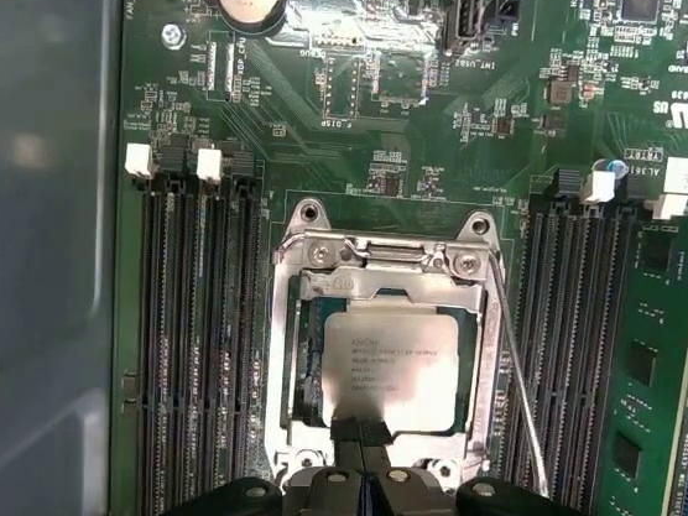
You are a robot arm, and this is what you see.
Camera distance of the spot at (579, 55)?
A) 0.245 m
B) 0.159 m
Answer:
B
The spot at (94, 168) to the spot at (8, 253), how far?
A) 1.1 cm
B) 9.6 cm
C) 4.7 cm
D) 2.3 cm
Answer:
C
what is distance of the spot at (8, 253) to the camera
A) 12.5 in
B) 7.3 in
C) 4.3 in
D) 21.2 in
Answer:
C
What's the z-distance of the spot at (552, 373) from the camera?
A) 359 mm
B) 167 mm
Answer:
B
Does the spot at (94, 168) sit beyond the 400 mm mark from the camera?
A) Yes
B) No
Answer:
B
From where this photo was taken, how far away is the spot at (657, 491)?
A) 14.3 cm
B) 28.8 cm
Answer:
A
